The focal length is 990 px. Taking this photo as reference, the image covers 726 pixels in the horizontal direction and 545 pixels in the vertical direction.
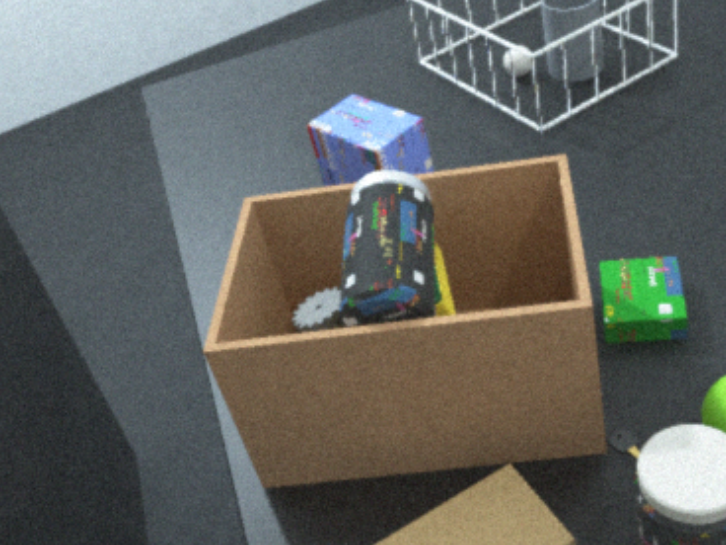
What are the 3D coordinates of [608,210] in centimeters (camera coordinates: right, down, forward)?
(27.0, -6.8, 106.8)

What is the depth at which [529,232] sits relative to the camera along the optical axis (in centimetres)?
92.3

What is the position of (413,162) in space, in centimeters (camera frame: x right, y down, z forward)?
(5.0, -10.9, 97.6)

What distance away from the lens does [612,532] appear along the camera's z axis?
77.3 centimetres

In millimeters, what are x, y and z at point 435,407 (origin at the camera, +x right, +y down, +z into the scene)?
(59, 109, 805)

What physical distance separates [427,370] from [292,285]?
0.818 ft

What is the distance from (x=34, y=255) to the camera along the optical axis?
2.60 metres

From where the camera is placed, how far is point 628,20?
4.342 ft

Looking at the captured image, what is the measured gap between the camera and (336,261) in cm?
96.3

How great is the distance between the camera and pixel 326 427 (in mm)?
828

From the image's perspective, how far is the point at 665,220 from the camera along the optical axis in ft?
3.40

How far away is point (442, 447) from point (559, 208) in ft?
0.80

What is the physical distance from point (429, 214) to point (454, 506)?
237 mm

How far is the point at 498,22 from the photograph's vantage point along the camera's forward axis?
144.0cm

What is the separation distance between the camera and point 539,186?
0.89 metres
